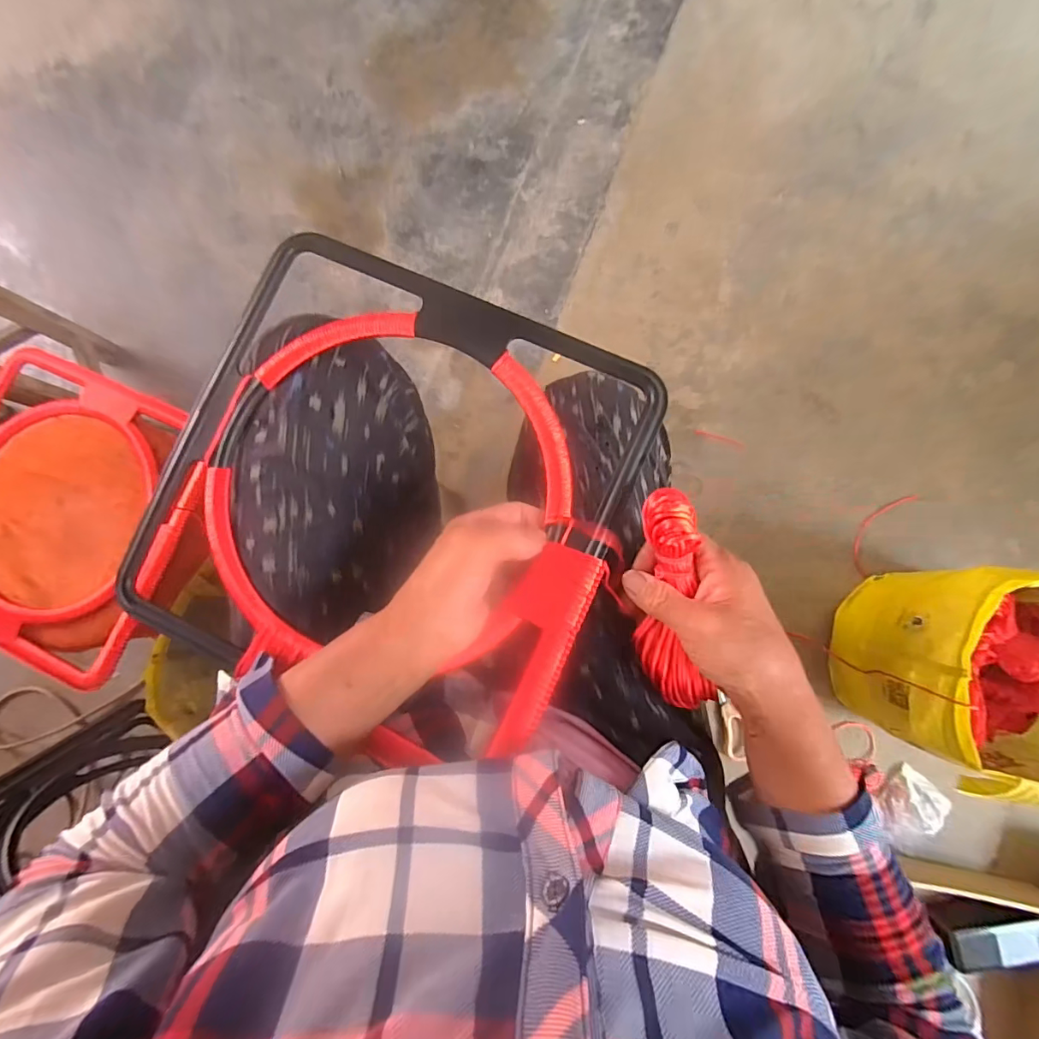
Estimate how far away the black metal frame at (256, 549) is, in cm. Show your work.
Opposite edges: (195, 411), (616, 587)
Actual size: about 33.6 cm
Apparent size = sqrt((616 - 195)^2 + (587 - 411)^2) = 456 px
Focal length: about 480 px
Depth = focal length * actual size / apparent size = 480 * 33.6 / 456 = 35.4 cm
